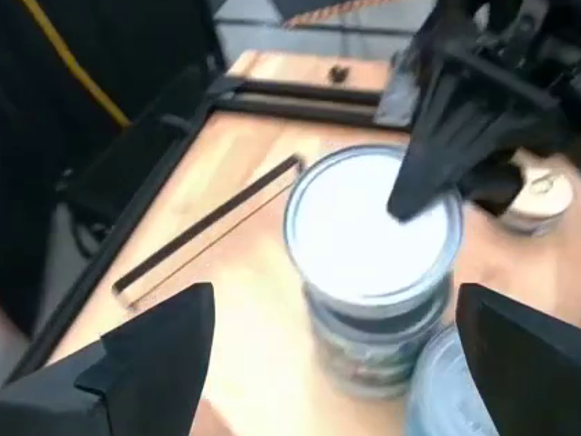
Camera distance of the surface at (508, 284)?
[a] 32 cm
[b] 51 cm
b
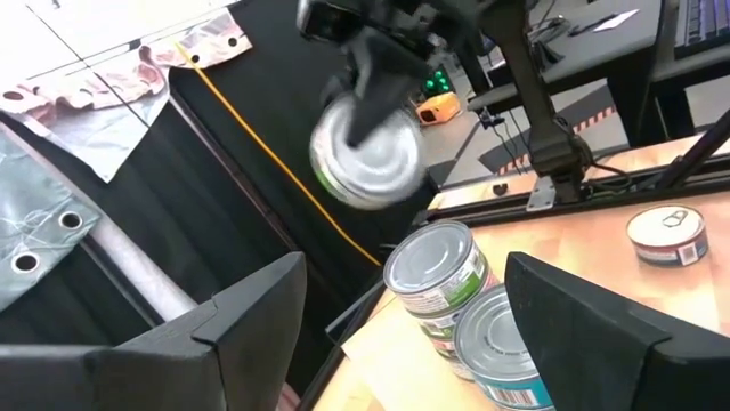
Camera distance of the surface at (364, 93)?
[a] 44 cm
[b] 27 cm
b
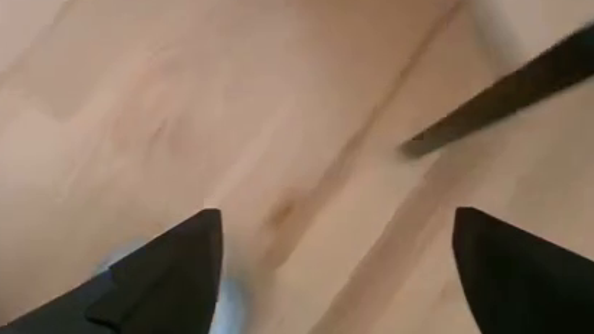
Camera distance of the surface at (139, 174)?
[a] 28 cm
[b] 12 cm
[c] 8 cm
[d] 18 cm
a
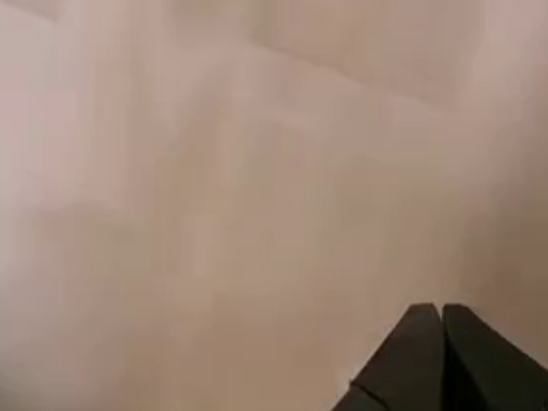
Camera distance of the surface at (14, 51)?
[a] 10 cm
[b] 16 cm
b
